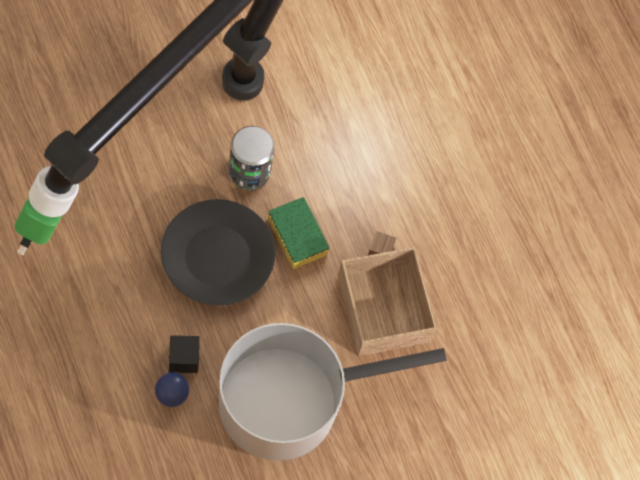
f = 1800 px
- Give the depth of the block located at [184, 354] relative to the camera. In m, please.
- 2.94 meters
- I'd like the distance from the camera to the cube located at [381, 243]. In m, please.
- 3.06 meters
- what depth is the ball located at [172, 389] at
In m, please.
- 2.91 meters
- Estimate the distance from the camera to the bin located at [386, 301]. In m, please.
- 3.06 meters
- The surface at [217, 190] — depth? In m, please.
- 3.11 meters
